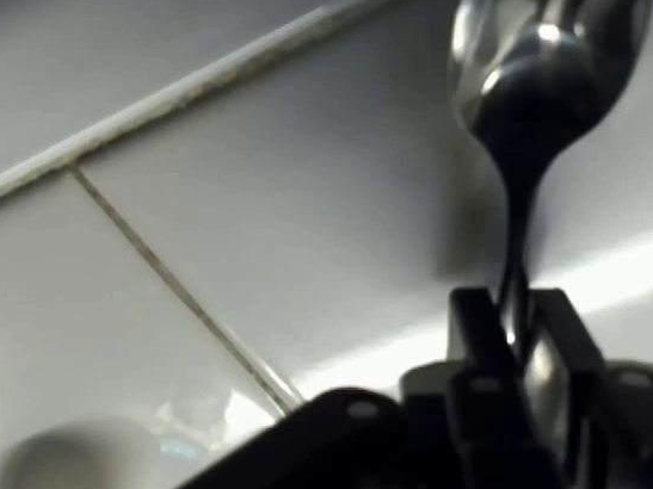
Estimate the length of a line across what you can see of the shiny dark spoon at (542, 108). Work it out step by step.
Actual size ≈ 2.5 cm
Endpoints: (449, 78), (595, 126)
Size in pixels = √((595 − 449)² + (126 − 78)²) = 154 px
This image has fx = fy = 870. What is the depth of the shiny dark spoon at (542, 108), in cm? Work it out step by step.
Distance = focal length × actual size / size in pixels = 870 × 2.5 / 154 = 14.1 cm
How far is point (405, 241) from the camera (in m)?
0.17
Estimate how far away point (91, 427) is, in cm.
21.1
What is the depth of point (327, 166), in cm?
16.3
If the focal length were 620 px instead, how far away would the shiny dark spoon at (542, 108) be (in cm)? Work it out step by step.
Distance = focal length × actual size / size in pixels = 620 × 2.5 / 154 = 10.1 cm
